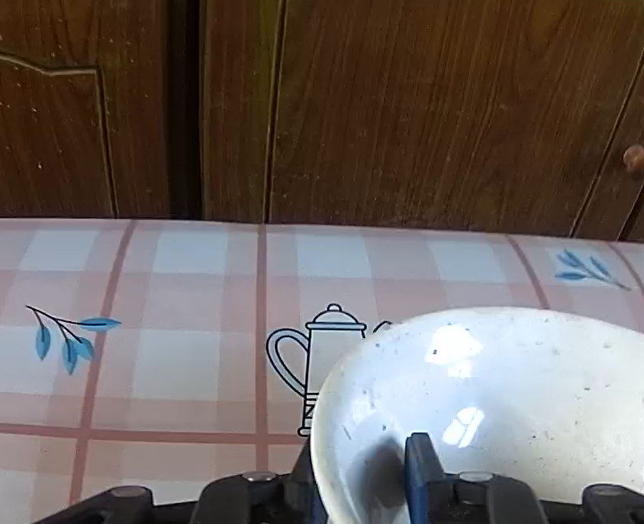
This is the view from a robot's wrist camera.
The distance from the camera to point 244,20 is 0.376 m.
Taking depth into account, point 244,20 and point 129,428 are 0.279 m apart.
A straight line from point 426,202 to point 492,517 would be 0.403 m long.
